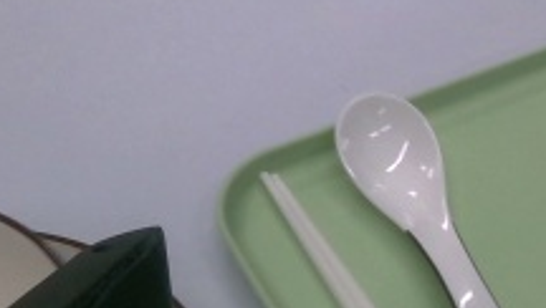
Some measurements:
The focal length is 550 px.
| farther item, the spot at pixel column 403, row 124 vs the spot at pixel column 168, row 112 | the spot at pixel column 168, row 112 |
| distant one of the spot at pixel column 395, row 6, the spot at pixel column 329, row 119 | the spot at pixel column 395, row 6 |
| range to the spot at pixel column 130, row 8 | 34 cm |
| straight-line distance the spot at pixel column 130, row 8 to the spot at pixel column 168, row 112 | 10 cm |
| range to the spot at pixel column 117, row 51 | 31 cm |
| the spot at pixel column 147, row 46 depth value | 31 cm |
